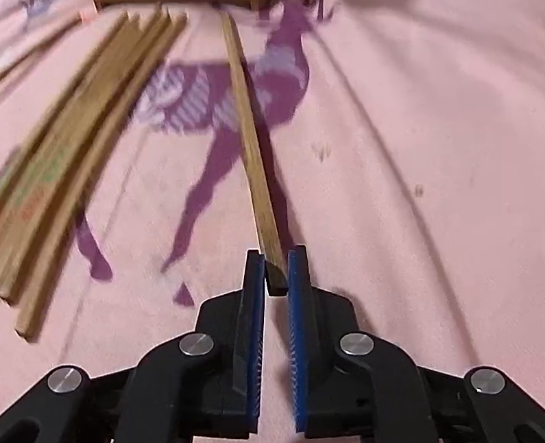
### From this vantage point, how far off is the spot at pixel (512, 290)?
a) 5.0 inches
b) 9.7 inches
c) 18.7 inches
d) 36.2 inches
a

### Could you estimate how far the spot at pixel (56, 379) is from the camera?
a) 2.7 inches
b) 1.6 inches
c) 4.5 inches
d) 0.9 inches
a

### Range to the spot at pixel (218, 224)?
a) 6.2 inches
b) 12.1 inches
a

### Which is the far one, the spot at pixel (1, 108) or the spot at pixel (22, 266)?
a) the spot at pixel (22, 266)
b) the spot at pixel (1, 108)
b

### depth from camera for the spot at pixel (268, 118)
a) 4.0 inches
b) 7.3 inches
b

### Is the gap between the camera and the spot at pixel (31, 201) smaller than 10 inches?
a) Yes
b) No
a

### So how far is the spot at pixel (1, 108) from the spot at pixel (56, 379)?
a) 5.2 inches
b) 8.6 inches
b

